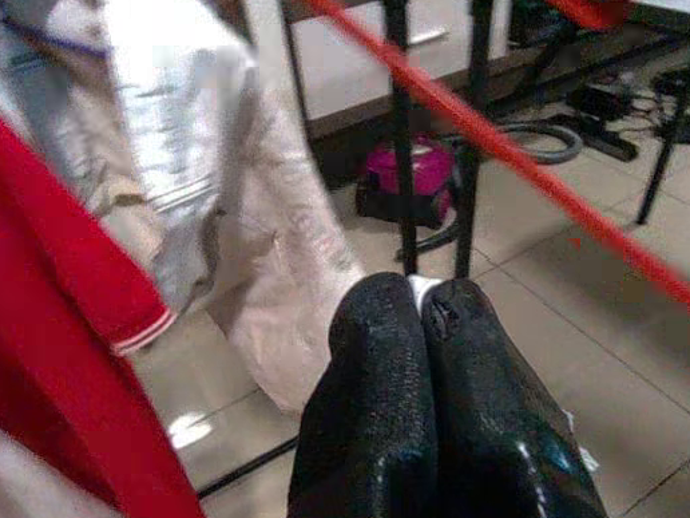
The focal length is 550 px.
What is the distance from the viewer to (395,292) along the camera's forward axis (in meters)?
0.081

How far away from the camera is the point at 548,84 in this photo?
78.9cm

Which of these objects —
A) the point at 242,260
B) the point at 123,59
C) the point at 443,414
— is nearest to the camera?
the point at 443,414

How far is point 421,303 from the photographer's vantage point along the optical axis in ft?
0.280

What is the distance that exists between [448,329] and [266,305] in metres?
0.464

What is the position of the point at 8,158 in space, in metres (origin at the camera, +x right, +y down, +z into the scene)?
(-0.176, -0.053, 0.288)

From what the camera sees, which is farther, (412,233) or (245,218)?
(412,233)

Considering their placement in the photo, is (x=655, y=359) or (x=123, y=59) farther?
(x=655, y=359)

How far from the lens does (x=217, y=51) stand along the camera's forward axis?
0.347m

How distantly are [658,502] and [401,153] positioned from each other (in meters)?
0.675

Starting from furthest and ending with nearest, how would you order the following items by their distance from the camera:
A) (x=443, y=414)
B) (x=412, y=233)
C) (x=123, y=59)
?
(x=412, y=233)
(x=123, y=59)
(x=443, y=414)

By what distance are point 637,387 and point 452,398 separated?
40.86 inches

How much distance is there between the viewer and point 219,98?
0.361 metres

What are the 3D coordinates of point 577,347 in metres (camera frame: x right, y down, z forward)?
(0.449, 0.172, 1.019)

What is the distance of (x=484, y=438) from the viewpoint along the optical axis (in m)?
0.060

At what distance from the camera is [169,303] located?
0.394 m

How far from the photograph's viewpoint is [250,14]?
950 mm

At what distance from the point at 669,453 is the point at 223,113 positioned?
89.4 centimetres

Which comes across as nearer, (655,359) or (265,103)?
(265,103)

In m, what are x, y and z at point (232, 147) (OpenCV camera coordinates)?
(-0.081, -0.079, 0.391)

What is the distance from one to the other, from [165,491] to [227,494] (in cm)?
38.3

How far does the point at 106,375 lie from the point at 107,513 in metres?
0.346

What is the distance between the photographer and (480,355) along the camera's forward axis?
0.070 meters
